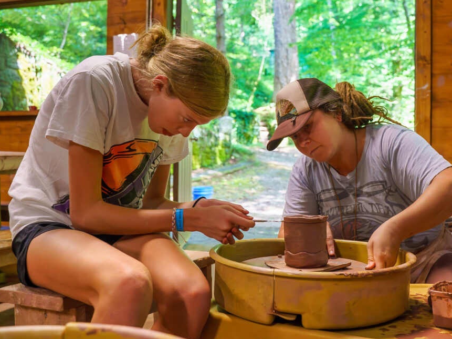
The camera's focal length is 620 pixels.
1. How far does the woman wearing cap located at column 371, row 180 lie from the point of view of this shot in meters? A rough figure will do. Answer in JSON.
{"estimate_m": 1.9}
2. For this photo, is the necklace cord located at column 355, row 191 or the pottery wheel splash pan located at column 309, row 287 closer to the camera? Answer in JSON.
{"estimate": "pottery wheel splash pan"}
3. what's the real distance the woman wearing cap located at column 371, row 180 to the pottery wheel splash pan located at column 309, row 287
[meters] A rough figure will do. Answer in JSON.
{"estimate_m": 0.7}
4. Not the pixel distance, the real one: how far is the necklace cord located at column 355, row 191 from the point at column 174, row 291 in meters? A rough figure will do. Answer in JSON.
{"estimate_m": 0.7}
